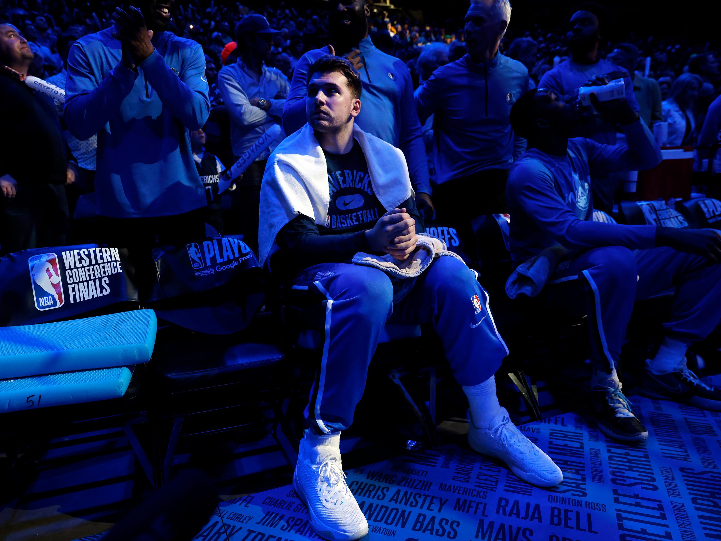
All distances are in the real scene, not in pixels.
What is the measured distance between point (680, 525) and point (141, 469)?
192cm

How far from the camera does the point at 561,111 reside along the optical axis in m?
2.39

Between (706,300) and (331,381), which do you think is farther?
(706,300)

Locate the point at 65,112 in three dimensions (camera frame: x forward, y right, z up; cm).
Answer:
(204, -125, 67)

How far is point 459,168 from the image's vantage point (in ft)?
9.79

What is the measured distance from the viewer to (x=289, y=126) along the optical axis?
2.53 metres

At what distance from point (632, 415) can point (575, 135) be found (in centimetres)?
163

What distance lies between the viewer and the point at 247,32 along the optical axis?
3.44 meters

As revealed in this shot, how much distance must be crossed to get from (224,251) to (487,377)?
4.19 ft

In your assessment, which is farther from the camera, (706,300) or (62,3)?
(62,3)

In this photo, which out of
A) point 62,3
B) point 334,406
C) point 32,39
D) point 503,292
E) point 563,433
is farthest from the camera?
point 62,3

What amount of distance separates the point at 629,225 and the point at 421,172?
43.2 inches

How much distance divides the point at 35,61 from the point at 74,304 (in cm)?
313

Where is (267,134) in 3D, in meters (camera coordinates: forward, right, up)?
(2.88, -0.55, 0.81)

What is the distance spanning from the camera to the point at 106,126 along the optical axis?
2120mm

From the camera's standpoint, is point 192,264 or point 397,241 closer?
point 397,241

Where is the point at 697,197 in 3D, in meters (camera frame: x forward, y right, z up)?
(3.31, 2.29, 0.49)

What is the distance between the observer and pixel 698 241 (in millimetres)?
2150

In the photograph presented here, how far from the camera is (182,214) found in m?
2.27

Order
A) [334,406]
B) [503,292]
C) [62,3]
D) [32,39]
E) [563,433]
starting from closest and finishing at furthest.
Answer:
[334,406], [563,433], [503,292], [32,39], [62,3]

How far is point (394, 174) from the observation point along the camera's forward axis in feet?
6.78

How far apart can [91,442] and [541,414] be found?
203 centimetres

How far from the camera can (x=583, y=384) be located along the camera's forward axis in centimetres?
259
